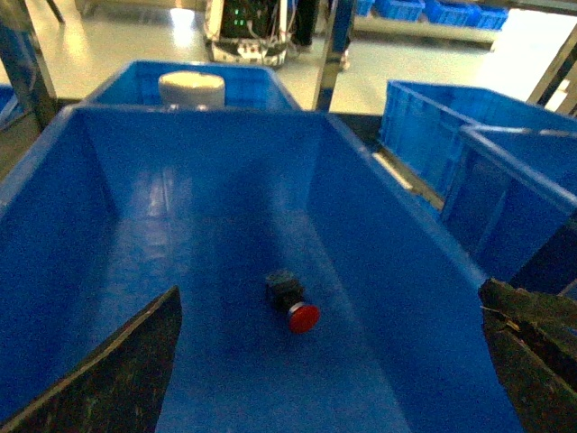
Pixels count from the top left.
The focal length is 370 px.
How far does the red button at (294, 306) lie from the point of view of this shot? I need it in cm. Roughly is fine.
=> approx. 40 centimeters
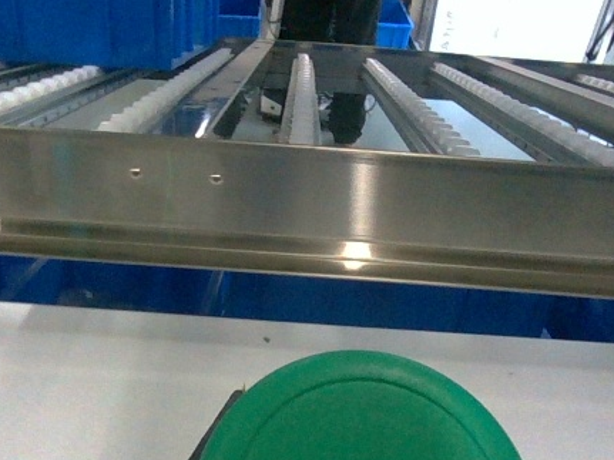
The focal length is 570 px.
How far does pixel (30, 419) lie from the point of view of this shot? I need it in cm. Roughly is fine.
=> approx. 38 centimeters
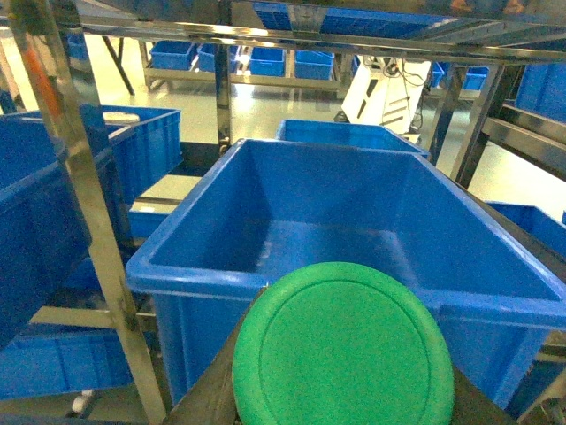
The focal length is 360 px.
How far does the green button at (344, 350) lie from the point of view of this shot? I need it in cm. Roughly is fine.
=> approx. 7 centimeters
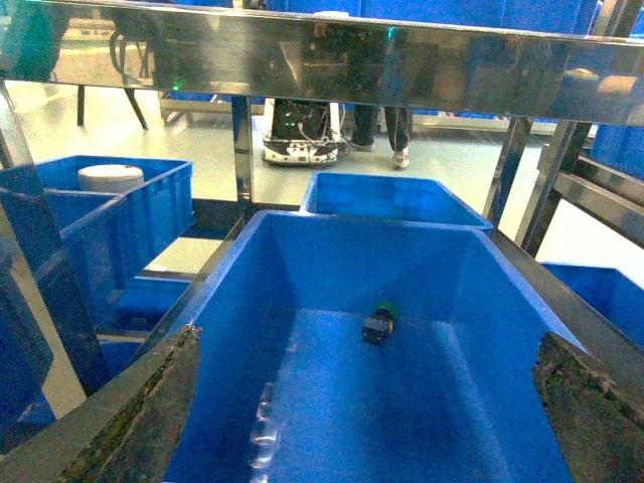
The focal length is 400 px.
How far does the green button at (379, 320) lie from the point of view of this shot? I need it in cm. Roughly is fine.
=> approx. 62 centimeters
